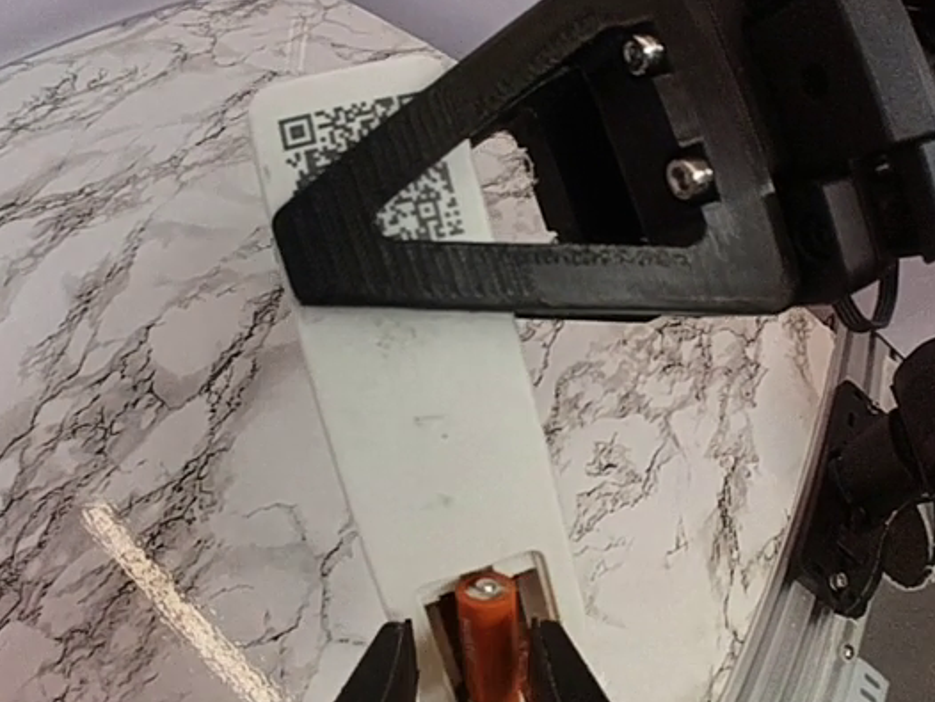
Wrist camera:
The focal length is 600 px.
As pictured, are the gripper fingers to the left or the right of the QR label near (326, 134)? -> right
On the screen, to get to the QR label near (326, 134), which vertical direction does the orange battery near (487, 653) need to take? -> up
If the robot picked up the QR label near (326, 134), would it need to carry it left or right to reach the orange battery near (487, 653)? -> right
